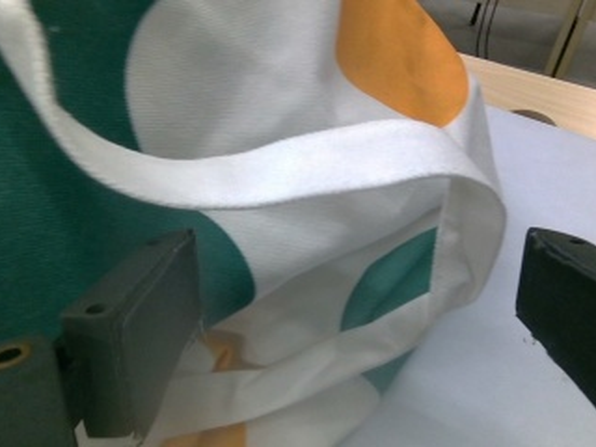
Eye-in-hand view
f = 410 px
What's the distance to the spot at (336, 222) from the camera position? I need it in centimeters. 14.9
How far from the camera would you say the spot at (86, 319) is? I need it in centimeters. 6.4
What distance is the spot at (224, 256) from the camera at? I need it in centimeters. 13.8
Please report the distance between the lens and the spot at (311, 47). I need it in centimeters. 13.6
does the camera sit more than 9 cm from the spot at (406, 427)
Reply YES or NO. YES
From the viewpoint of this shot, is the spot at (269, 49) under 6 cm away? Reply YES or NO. NO
